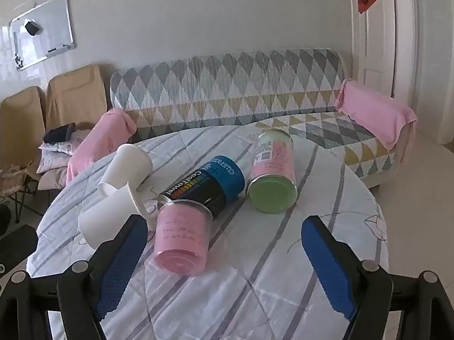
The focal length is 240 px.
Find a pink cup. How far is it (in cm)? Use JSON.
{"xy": [183, 222], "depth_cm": 24.0}
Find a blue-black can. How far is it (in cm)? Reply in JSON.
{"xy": [218, 182], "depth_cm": 30.0}
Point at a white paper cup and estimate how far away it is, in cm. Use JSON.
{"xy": [130, 166], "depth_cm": 35.8}
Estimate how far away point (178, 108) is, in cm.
138.4
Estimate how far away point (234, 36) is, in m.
1.43
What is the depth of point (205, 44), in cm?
143.2
